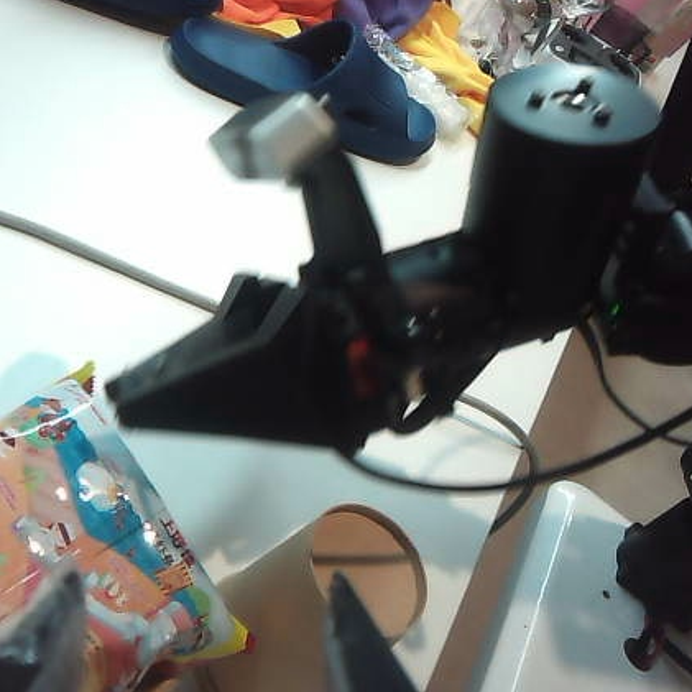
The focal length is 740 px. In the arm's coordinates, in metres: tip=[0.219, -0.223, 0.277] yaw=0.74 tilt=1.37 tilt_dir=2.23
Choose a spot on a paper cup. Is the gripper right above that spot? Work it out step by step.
Paper cup: at (369, 564)
Spot straight below the gripper: below the image
Error right in the image ≈ 0.108 m
Error up in the image ≈ 0.108 m
Image right, in the arm's axes = (cos(yaw), sin(yaw)) = (cos(0.74), sin(0.74)) = (0.738, 0.674)
Image up, in the arm's axes = (-sin(yaw), cos(yaw)) = (-0.674, 0.738)
Move = error right × image right + error up × image up = 0.108 × (0.738, 0.674) + 0.108 × (-0.674, 0.738) = (0.007, 0.152) m
Target = tip + move = (0.219, -0.223) + (0.007, 0.152) = (0.226, -0.071) m
Length of the move = √(0.007² + 0.152²) = 0.152 m
Lined up (within 0.02 m)? 0.152 ≥ 0.02, so no
